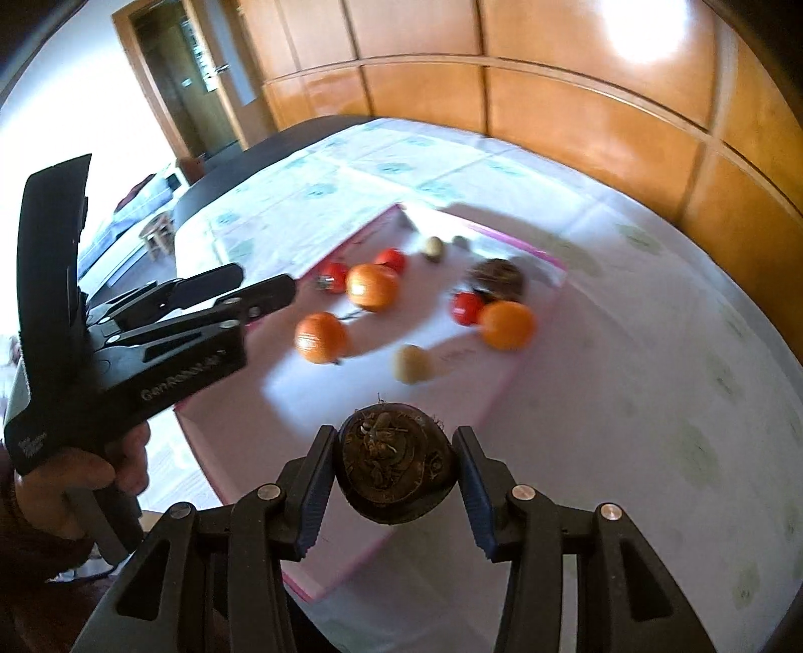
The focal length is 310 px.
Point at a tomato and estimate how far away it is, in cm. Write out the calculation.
Pixel: (466, 305)
Endpoints: (459, 323), (472, 292)
Size in the image = √((472 − 459)² + (323 − 292)²) = 34 px
True size ≈ 2.5 cm
Depth = focal length × true size / size in the image = 310 × 2.5 / 34 = 22.8 cm
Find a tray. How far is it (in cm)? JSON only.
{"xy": [260, 418], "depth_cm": 22.1}
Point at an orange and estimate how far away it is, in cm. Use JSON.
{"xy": [508, 325], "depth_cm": 19.6}
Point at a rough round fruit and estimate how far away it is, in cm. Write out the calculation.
Pixel: (372, 287)
Endpoints: (347, 287), (398, 287)
Size in the image = 398 − 347 = 51 px
True size ≈ 4.0 cm
Depth = focal length × true size / size in the image = 310 × 4.0 / 51 = 24.3 cm
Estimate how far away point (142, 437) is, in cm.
11.4
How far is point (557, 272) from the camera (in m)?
0.22
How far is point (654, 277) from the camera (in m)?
0.23
